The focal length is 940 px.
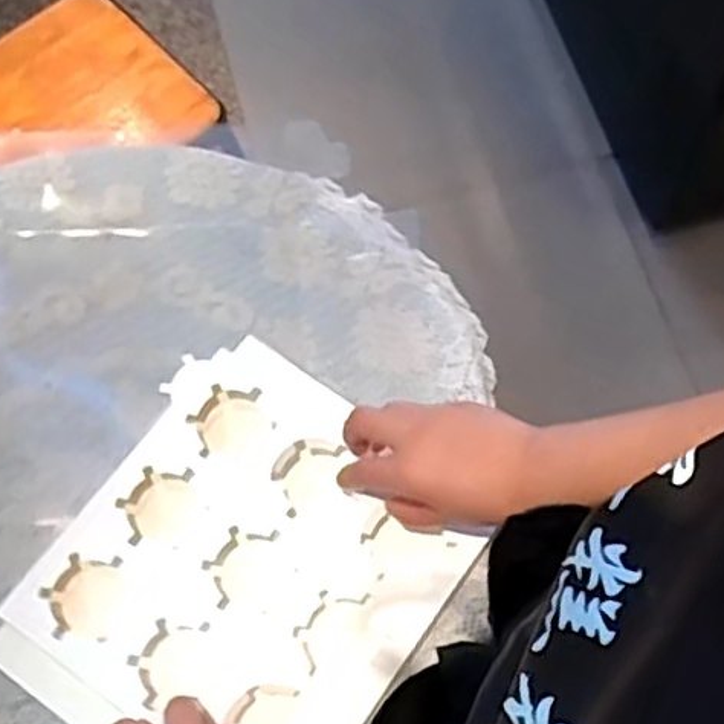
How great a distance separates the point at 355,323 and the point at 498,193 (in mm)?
1012

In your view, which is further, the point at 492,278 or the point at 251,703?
the point at 492,278

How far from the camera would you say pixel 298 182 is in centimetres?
80.2

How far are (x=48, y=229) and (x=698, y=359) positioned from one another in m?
1.14

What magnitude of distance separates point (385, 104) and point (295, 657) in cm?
127.6

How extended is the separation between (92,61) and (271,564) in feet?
2.80

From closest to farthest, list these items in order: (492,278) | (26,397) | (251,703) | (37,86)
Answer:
(251,703)
(26,397)
(37,86)
(492,278)

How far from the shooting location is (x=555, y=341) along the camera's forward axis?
5.248 feet

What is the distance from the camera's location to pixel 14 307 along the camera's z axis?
745 mm

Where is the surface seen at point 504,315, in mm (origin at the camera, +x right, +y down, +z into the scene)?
(244, -79, 1613)

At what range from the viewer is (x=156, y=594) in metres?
0.63

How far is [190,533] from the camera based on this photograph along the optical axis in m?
0.65

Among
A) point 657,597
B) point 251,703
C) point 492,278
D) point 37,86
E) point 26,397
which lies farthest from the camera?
point 492,278

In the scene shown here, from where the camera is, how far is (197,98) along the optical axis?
1.23 meters

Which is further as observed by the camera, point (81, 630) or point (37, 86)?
point (37, 86)

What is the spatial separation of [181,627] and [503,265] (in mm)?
1134

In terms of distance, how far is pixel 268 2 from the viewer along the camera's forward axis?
67.52 inches

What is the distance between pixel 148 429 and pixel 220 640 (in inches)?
6.72

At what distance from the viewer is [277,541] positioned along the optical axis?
2.129ft

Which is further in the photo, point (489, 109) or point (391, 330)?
point (489, 109)

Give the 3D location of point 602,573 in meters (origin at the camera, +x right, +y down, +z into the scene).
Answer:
(0.083, 0.073, 0.320)

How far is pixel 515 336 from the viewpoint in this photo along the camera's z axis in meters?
1.61

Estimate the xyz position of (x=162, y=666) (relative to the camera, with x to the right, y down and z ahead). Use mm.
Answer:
(-134, 204, 620)
